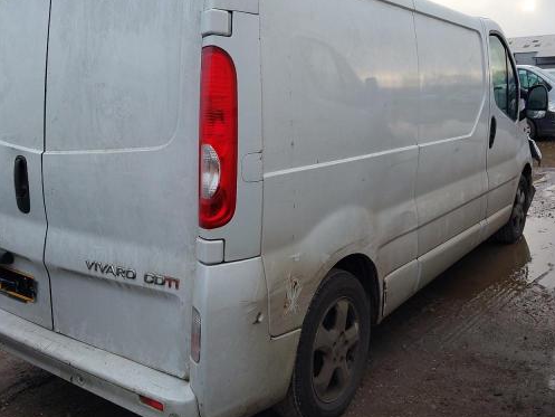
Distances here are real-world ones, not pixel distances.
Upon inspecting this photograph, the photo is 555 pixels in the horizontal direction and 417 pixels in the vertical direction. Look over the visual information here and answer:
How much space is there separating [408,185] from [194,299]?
5.56 feet

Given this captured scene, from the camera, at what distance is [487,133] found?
15.4 feet

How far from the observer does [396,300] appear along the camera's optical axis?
346 centimetres

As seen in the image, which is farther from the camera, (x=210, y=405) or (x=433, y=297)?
(x=433, y=297)

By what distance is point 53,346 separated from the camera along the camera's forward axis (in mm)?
2587

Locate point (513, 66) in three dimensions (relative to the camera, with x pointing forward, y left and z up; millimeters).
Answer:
(5405, -2193, 1321)

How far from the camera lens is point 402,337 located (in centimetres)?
395

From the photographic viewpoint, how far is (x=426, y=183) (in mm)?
3634

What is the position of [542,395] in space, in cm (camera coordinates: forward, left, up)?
(322, -144, -101)

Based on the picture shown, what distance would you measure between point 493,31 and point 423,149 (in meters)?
2.03

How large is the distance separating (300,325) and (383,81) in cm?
135

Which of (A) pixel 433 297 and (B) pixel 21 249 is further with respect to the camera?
(A) pixel 433 297

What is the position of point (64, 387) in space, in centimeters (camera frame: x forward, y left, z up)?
(329, 121, -101)

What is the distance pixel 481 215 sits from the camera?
15.8ft

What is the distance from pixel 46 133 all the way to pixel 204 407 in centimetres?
136

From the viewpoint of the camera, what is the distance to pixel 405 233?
11.2 ft

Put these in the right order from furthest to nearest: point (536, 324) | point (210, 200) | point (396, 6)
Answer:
1. point (536, 324)
2. point (396, 6)
3. point (210, 200)

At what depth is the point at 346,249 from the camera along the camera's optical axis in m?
2.76

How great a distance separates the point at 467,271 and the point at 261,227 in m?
3.62

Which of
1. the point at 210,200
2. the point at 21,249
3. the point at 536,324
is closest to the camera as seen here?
the point at 210,200

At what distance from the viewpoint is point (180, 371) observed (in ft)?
7.51

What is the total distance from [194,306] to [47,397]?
1556 millimetres

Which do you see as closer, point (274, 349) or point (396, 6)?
point (274, 349)
